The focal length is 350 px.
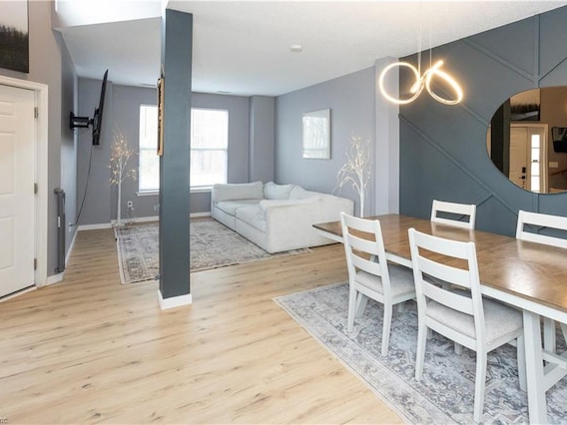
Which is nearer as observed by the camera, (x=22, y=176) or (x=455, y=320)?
(x=455, y=320)

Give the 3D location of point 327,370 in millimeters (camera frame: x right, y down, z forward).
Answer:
(286, 1016, 2226)

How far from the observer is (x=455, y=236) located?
8.74ft

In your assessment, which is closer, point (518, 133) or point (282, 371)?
point (282, 371)

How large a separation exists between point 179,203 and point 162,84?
3.55ft

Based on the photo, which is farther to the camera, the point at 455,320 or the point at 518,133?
the point at 518,133

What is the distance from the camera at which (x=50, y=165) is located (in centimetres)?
368

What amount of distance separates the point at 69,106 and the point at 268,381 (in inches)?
180

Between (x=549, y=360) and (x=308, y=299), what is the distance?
1878 millimetres

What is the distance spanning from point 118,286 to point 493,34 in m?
4.67

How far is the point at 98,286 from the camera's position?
3.68 m

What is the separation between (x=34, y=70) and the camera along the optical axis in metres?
3.42

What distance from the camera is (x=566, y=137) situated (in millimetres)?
3055

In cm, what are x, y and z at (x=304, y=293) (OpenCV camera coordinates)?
(22, 82, 350)

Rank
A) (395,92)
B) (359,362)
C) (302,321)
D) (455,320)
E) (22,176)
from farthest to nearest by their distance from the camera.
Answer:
(395,92) > (22,176) > (302,321) > (359,362) > (455,320)

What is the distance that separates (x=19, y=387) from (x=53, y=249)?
205 cm

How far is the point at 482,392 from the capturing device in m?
1.77

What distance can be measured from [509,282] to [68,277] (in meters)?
4.18

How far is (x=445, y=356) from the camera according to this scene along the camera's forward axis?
2.35m

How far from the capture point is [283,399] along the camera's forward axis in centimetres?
196

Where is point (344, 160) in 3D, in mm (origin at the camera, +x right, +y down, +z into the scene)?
(1017, -866, 5725)

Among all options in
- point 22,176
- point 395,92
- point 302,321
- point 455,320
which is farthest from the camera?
point 395,92

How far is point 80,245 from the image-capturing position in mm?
5320
